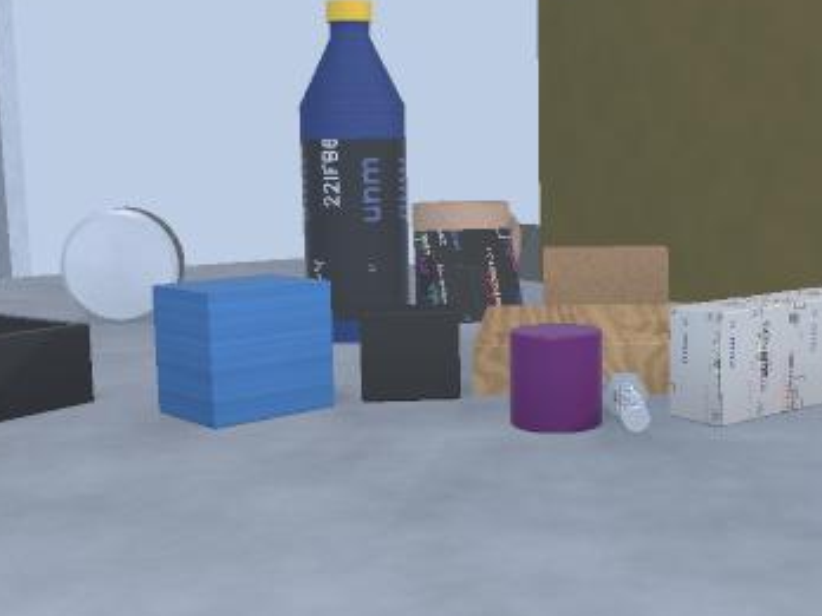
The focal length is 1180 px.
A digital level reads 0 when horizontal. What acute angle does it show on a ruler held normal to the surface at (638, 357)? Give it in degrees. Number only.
2
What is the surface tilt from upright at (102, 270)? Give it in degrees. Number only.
0
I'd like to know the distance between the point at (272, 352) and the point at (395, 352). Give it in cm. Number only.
6.3
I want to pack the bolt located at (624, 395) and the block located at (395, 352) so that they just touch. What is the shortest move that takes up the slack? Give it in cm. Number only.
7.4
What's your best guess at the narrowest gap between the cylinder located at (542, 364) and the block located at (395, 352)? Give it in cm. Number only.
4.9
